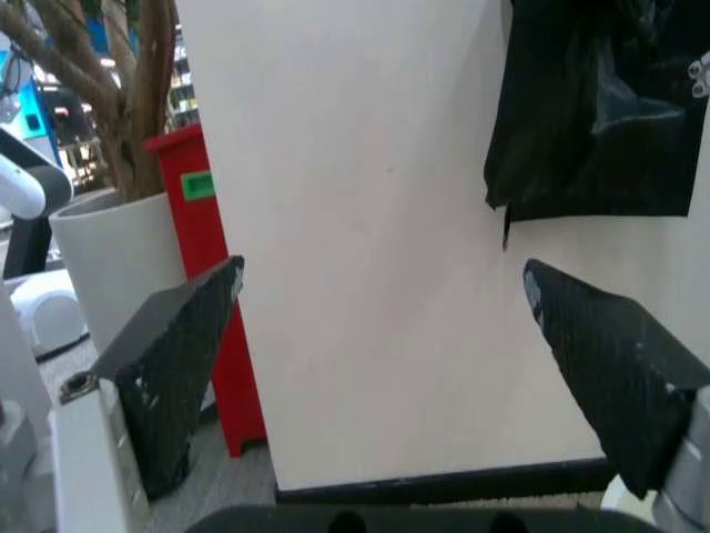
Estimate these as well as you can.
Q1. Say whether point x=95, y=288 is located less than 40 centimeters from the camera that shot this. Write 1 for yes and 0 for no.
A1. 0

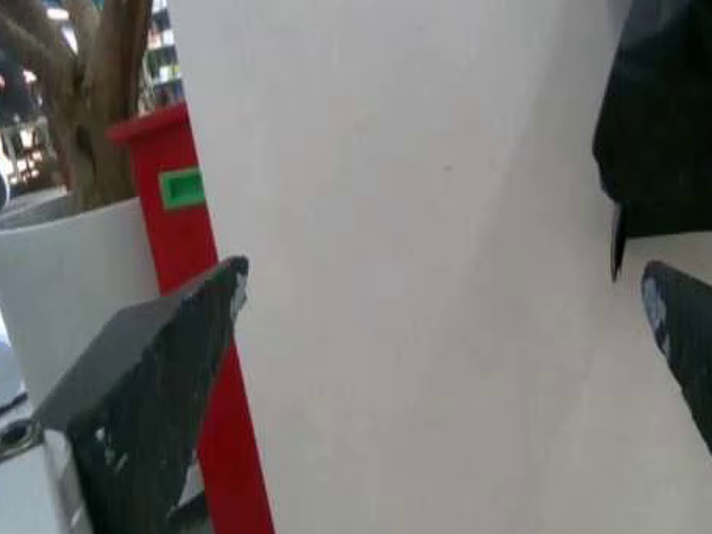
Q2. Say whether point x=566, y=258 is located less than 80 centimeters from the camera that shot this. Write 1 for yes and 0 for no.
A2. 1

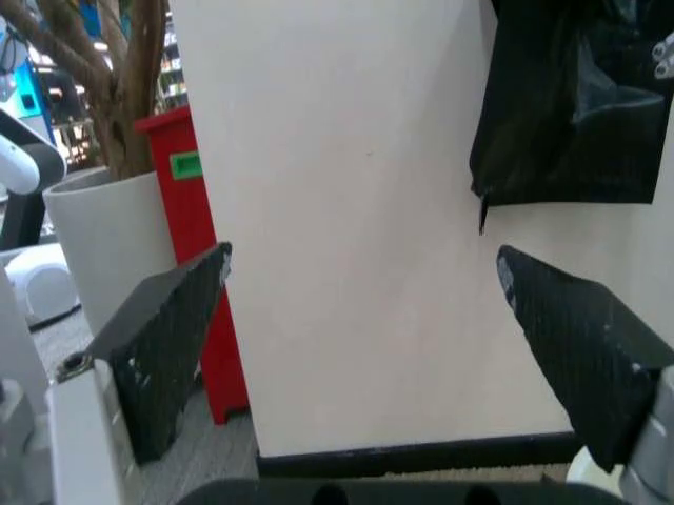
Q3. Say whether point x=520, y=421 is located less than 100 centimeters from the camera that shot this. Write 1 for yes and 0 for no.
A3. 1

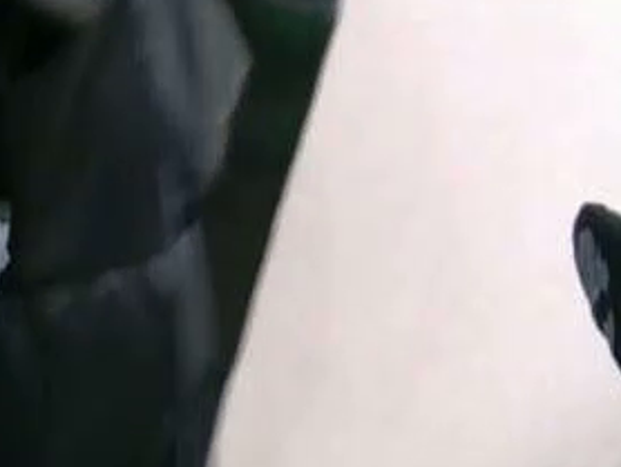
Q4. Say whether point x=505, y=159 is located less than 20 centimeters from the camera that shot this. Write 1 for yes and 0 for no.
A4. 0

